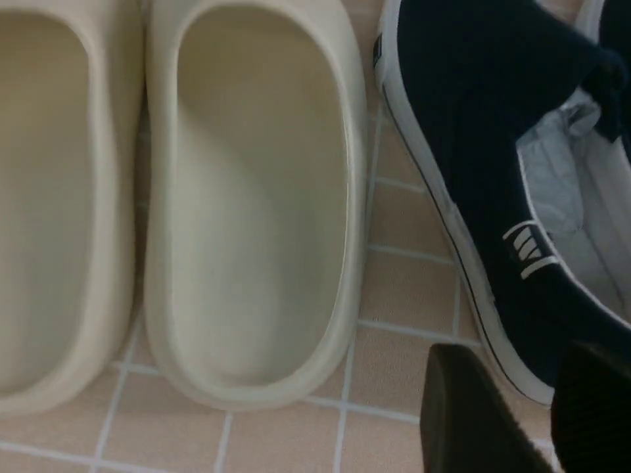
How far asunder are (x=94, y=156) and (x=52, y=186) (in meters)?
0.032

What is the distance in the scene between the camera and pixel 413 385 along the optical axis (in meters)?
0.268

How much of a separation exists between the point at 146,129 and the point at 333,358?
149 mm

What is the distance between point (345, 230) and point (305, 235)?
0.91 inches

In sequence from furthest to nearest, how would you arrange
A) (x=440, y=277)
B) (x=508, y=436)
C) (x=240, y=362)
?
(x=440, y=277), (x=240, y=362), (x=508, y=436)

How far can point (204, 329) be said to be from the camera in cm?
24.5

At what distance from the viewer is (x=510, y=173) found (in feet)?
0.816

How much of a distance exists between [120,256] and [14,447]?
8.6 cm

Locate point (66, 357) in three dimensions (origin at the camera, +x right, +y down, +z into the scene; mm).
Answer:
(-93, 45, 217)

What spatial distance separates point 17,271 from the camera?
0.802ft

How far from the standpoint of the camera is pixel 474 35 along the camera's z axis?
277mm

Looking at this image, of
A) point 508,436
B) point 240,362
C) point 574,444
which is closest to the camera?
point 508,436

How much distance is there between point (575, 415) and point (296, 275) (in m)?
0.163

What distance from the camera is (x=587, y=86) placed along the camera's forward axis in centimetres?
27.5

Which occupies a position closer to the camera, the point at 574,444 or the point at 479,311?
the point at 574,444

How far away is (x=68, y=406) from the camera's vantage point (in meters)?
0.240

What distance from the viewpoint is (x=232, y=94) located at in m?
0.291

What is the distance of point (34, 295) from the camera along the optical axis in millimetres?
241

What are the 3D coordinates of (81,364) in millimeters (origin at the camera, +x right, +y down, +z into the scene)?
(-88, 49, 221)

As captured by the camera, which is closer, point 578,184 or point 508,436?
point 508,436

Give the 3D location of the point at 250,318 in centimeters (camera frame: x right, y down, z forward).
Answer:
(-2.8, 3.5, 25.2)

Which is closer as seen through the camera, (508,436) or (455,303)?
(508,436)

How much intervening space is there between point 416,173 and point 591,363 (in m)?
0.215
